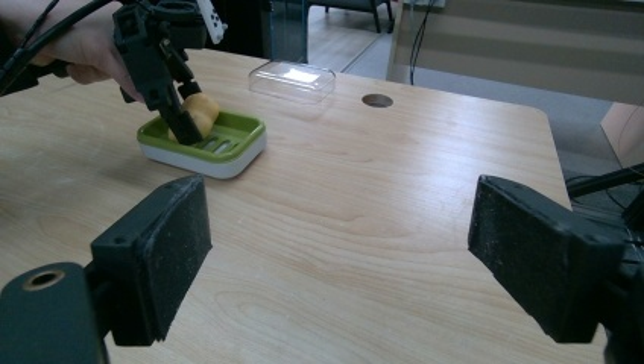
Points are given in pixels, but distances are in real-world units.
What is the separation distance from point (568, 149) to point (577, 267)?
2063 mm

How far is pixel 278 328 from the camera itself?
0.23 m

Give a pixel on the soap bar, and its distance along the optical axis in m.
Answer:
[202,111], 0.364 m

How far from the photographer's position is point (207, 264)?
0.899 feet

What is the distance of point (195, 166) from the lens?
0.35 metres

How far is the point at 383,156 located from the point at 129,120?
34.9cm

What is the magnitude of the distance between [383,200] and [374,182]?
30 millimetres

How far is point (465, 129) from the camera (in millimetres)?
462

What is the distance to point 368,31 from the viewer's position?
3.13 m

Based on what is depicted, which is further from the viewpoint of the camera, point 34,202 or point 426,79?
point 426,79

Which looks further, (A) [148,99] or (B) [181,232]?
(A) [148,99]

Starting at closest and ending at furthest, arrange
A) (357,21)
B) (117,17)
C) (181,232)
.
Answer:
(181,232) → (117,17) → (357,21)

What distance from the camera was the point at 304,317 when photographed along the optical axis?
24.0cm

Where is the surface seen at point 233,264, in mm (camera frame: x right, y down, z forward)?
(-74, 69, 275)

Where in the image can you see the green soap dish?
[228, 140]

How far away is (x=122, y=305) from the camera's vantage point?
6.6 cm

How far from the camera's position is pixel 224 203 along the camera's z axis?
331 mm

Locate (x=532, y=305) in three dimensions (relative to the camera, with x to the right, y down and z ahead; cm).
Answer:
(5.1, 3.0, 7.9)

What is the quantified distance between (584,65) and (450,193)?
1.41 metres
